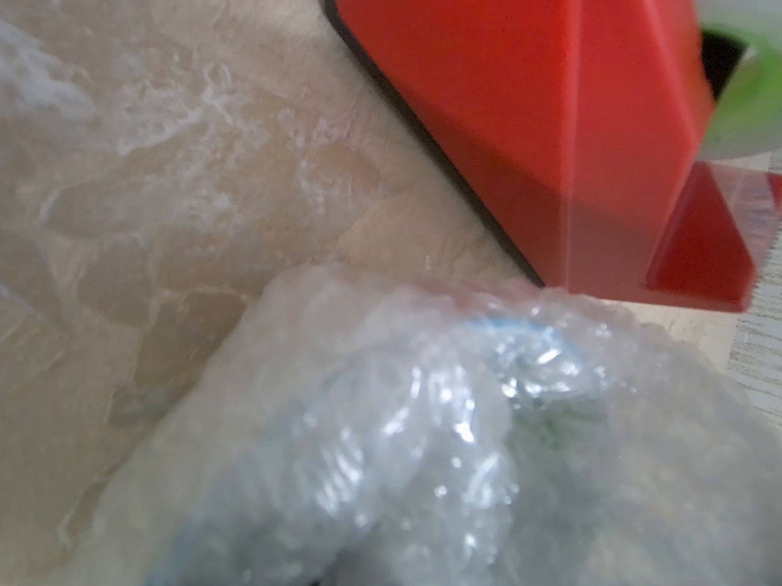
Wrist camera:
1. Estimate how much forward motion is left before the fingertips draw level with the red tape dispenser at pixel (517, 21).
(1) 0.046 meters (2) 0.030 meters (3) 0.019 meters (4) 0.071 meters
2
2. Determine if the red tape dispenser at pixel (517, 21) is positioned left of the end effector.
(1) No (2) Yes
1
